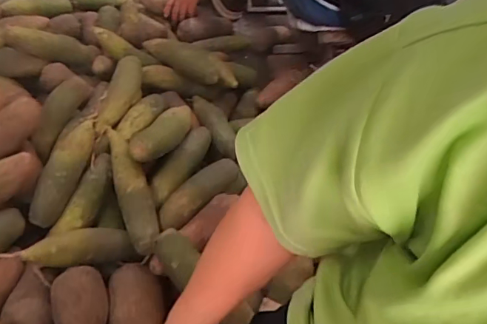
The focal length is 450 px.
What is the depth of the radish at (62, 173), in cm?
74.9
